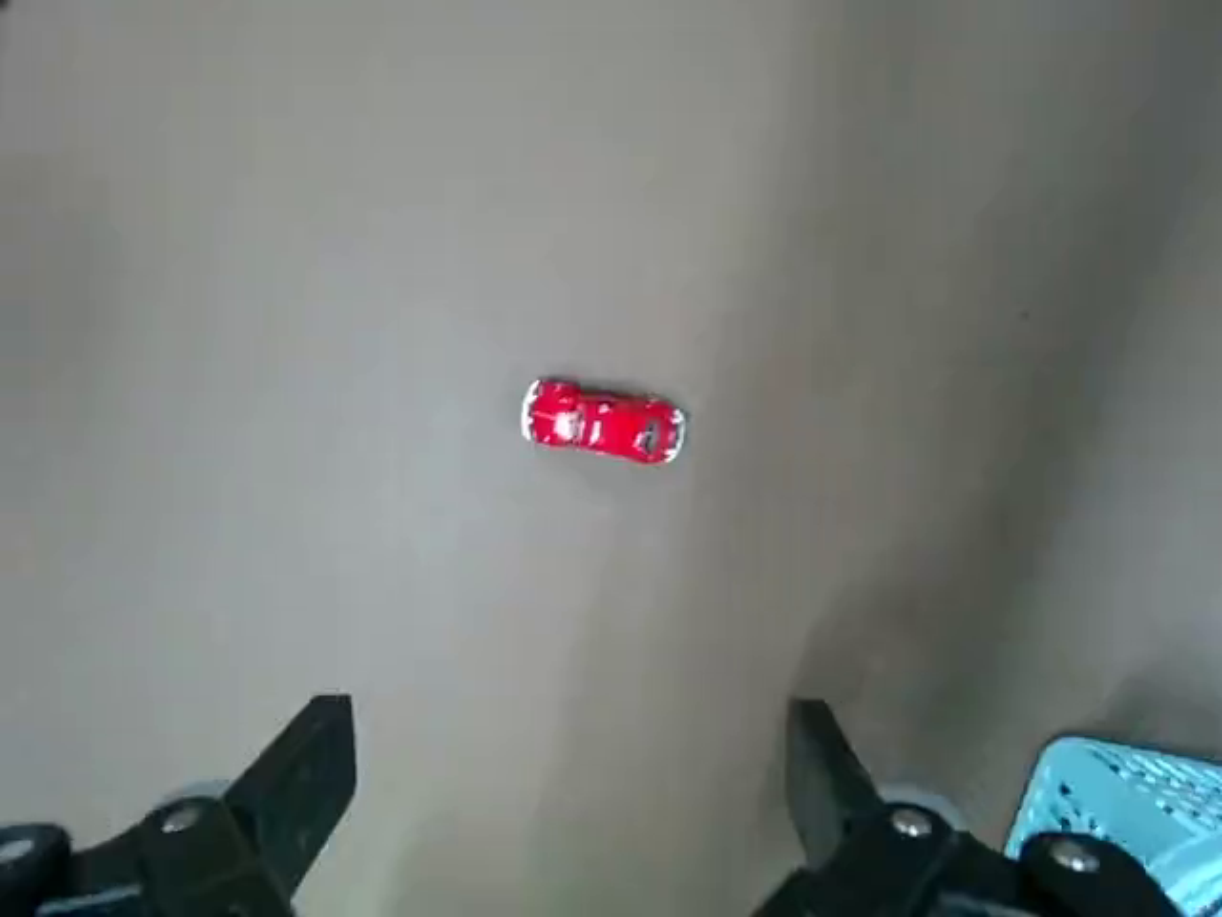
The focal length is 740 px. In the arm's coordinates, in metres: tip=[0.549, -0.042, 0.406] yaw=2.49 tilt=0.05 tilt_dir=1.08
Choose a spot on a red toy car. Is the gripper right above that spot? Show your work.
Red toy car: at (638, 428)
Going straight down, the gripper lands at: (607, 448)
Error right in the picture ≈ 0.022 m
Error up in the picture ≈ 0.014 m
Picture right, in the arm's axes = (cos(yaw), sin(yaw)) = (cos(2.49), sin(2.49)) = (-0.795, 0.606)
Picture up, in the arm's axes = (-sin(yaw), cos(yaw)) = (-0.606, -0.795)
Move = error right · picture right + error up · picture up = 0.022 · (-0.795, 0.606) + 0.014 · (-0.606, -0.795) = (-0.026, 0.002) m
New position = tip + move = (0.549, -0.042) + (-0.026, 0.002) = (0.523, -0.040) m
Length of the move = √((-0.026)² + 0.002²) = 0.026 m
Lined up (within 0.02 m)? 0.026 ≥ 0.02, so no
